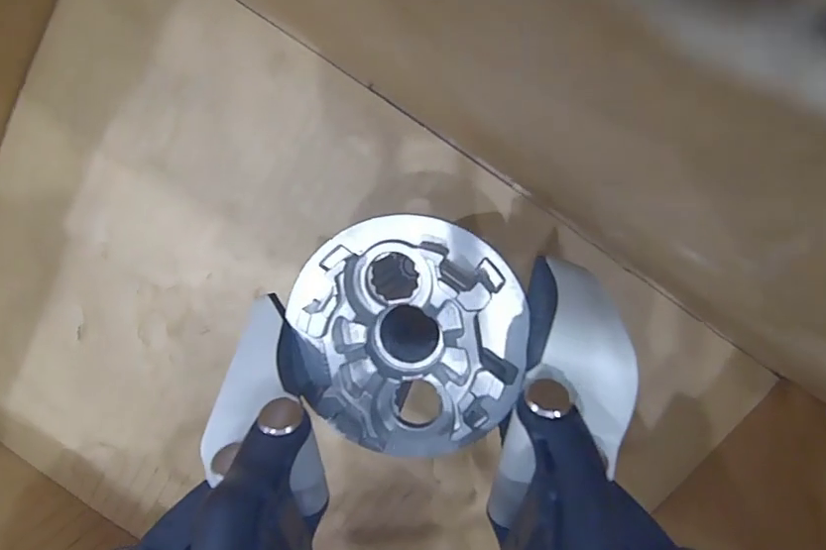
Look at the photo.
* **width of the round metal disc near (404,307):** 2 inches
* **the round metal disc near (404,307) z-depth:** 4 inches
